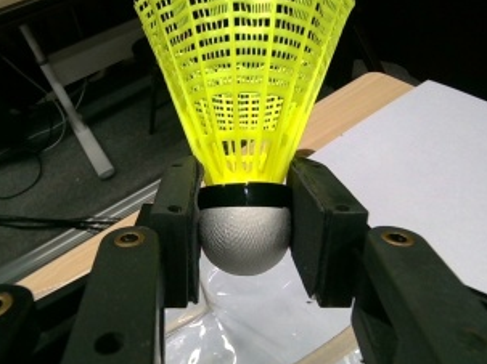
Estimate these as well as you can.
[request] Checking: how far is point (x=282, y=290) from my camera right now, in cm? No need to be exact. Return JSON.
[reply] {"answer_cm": 36}
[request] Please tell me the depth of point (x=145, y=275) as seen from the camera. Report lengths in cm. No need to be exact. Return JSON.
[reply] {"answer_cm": 6}
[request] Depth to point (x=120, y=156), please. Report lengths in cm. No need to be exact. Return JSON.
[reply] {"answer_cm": 151}
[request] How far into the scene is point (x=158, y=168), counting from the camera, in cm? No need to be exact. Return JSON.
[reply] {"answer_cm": 143}
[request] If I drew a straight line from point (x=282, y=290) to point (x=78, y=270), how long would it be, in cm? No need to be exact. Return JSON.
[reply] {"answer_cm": 24}
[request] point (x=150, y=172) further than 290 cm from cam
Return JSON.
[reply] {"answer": false}
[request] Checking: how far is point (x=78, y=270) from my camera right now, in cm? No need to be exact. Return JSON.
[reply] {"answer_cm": 40}
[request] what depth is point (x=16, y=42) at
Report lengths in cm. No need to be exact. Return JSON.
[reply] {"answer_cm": 145}
